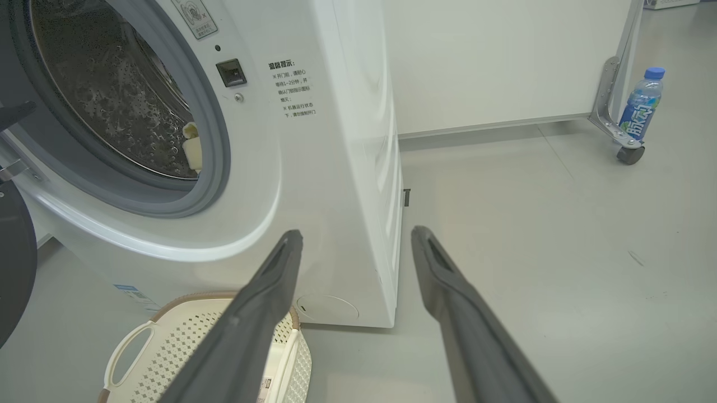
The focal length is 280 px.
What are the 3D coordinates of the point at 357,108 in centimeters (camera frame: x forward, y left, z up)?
(27.4, 0.0, 9.0)

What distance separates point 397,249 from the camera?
0.562 m

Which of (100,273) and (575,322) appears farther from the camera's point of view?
(100,273)

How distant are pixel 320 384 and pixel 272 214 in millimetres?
321

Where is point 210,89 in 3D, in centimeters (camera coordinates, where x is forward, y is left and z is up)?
(25.8, 13.8, 10.3)

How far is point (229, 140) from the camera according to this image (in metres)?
0.293

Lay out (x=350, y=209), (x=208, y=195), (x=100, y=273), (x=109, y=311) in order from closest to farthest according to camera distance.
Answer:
(x=350, y=209) → (x=208, y=195) → (x=100, y=273) → (x=109, y=311)

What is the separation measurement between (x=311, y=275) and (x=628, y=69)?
101.9cm

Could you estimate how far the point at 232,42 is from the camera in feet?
0.733

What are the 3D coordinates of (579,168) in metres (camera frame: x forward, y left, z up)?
(0.740, -0.608, 0.083)

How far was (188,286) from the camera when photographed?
1.663 feet

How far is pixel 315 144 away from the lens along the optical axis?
256 millimetres

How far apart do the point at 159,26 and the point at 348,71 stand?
161mm

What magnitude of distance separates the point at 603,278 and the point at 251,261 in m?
0.622

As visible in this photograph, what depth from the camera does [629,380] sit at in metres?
0.372

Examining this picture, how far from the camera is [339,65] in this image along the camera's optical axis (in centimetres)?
22.6

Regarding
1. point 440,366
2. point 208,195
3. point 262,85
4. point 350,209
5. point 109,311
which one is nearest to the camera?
point 262,85

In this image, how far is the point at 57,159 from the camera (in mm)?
362

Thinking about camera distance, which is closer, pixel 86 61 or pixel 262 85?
pixel 262 85

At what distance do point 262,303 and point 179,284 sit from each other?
54.5 centimetres

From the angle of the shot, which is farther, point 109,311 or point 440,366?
point 109,311

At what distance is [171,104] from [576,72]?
1.034 meters

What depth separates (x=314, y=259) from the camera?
0.379 metres
